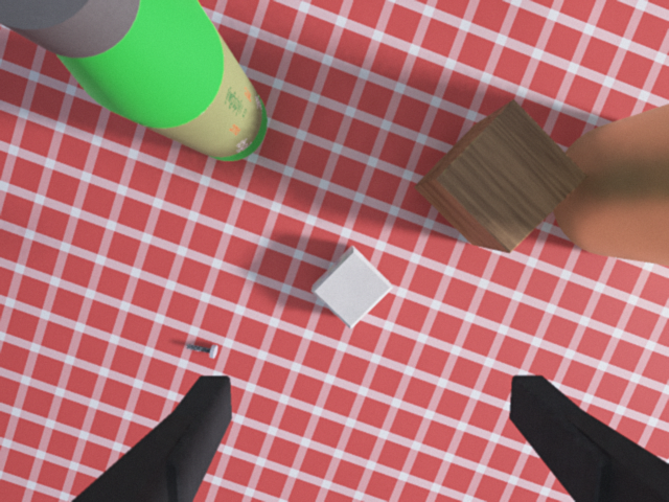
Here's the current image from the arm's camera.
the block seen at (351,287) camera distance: 19 cm
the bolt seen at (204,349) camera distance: 21 cm
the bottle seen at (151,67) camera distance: 9 cm
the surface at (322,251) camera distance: 21 cm
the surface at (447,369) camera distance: 21 cm
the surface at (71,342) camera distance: 21 cm
